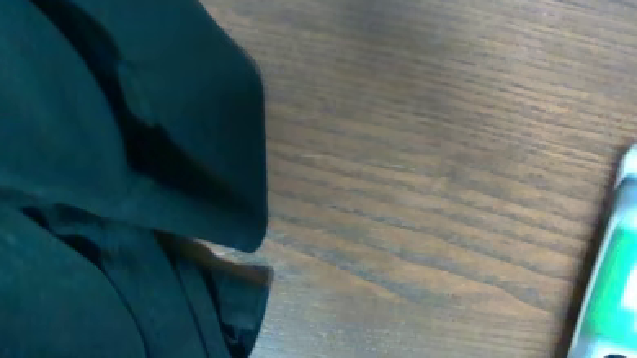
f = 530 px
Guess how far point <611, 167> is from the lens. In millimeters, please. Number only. 302
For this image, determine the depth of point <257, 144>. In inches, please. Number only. 11.3
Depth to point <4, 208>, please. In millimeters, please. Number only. 230
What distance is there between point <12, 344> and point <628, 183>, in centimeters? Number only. 33.2
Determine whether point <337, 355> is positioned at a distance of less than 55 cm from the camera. Yep.
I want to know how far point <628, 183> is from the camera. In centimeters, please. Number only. 29.6
